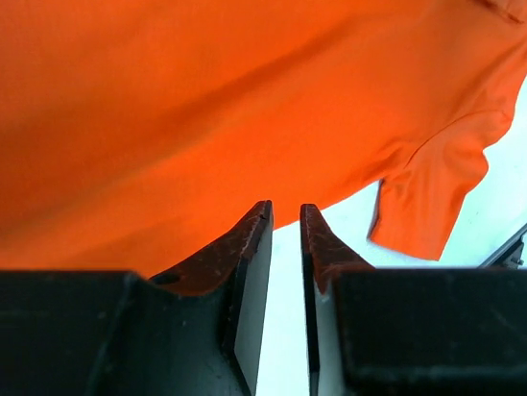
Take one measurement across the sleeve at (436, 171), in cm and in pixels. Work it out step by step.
Physical span ≈ 14.5 cm
Edge pixels: (394, 249), (468, 114)
Apparent span = √((468 - 394)² + (249 - 114)²) = 154 px
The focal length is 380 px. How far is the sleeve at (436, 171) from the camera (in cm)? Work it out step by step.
Distance = focal length × physical span / apparent span = 380 × 14.5 / 154 = 35.8 cm
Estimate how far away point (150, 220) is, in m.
0.179
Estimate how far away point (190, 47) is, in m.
0.168
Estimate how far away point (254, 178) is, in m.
0.215
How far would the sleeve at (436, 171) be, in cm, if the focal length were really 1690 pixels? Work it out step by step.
Distance = focal length × physical span / apparent span = 1690 × 14.5 / 154 = 159.1 cm
